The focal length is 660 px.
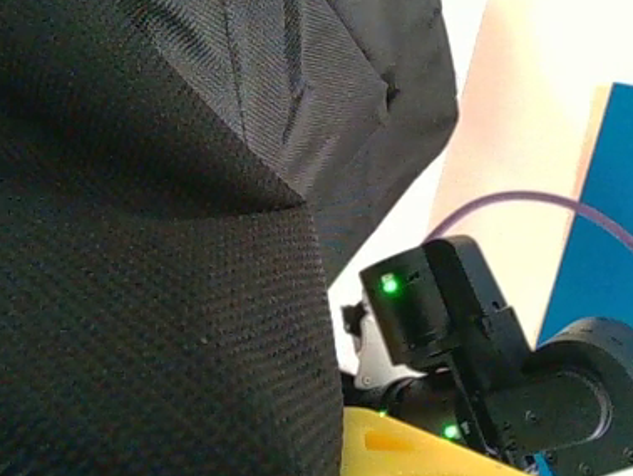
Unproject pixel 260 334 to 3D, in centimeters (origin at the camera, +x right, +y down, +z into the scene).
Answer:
(-0.6, 1.0, 7.0)

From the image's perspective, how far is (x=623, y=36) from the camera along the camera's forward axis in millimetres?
628

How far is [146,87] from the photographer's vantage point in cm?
7.8

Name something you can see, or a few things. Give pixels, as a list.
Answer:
- black fabric (71,180)

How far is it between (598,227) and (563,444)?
15.71 inches

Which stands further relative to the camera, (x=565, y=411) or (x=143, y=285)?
(x=565, y=411)

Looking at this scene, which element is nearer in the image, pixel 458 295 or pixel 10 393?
pixel 10 393

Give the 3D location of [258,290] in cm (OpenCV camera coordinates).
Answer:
(-0.6, 0.6, 7.5)

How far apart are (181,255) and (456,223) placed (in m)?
0.68

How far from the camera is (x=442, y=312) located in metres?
0.36

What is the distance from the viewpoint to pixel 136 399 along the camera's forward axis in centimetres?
5.9

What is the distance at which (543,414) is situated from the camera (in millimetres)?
302

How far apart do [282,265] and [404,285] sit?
287 mm

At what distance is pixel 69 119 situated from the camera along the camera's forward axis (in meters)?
0.08

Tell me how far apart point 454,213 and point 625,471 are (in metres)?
0.42

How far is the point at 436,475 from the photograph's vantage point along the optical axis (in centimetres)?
7.3

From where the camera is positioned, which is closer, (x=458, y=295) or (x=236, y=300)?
(x=236, y=300)

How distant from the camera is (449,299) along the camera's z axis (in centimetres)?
35.5
